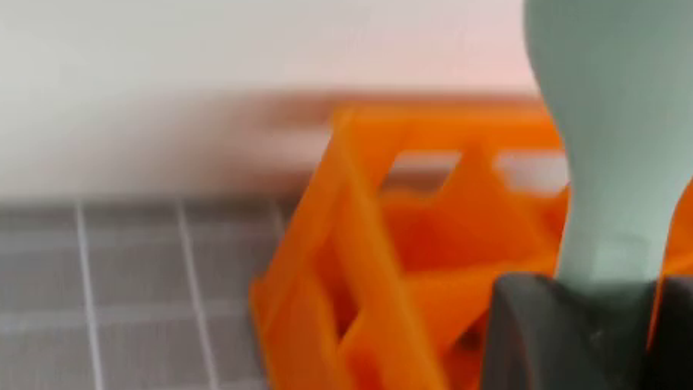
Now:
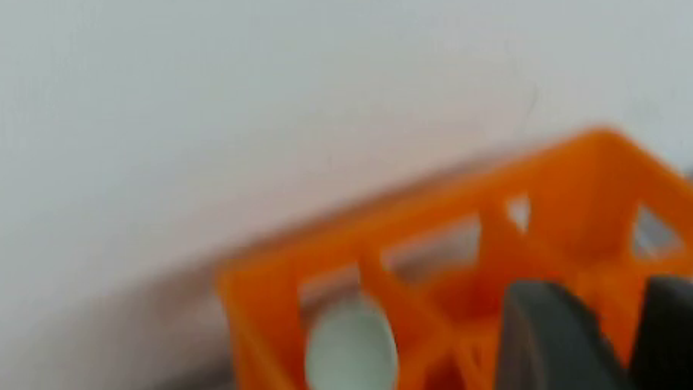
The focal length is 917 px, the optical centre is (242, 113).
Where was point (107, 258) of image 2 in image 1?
[209, 51]
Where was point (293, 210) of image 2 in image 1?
[397, 79]
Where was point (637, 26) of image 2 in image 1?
out of view
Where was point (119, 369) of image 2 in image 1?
[161, 165]
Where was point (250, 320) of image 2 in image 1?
[346, 166]
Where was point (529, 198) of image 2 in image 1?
hidden
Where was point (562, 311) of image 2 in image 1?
on the gripper
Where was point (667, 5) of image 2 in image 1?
out of view
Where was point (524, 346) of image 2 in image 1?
on the gripper
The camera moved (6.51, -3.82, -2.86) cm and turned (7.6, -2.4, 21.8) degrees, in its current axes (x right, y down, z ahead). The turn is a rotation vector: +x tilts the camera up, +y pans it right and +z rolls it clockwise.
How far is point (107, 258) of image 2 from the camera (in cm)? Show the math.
Same point in image 1: (209, 51)
Lens distortion: small
Without the rotation = (209, 51) rotated by (-7.6, 2.4, -21.8) degrees = (249, 179)
Parallax in x = 249 - 107 = 142 px
Pixels from centre = 249 - 242 = 7 px
Depth = (focal length × move right - pixels from centre × move ahead) / parallax = (917 × 6.51 - 7 × (-2.86)) / 142 = (5969.67 - (-20.02)) / 142 = 5989.69 / 142 = 42.2 cm
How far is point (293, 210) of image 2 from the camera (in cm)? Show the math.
Same point in image 1: (397, 79)
Lens distortion: small
Without the rotation = (397, 79) rotated by (-7.6, 2.4, -21.8) degrees = (435, 135)
Parallax in x = 435 - 293 = 142 px
Pixels from centre = 435 - 242 = 193 px
Depth = (focal length × move right - pixels from centre × move ahead) / parallax = (917 × 6.51 - 193 × (-2.86)) / 142 = (5969.67 - (-551.98)) / 142 = 6521.65 / 142 = 45.9 cm
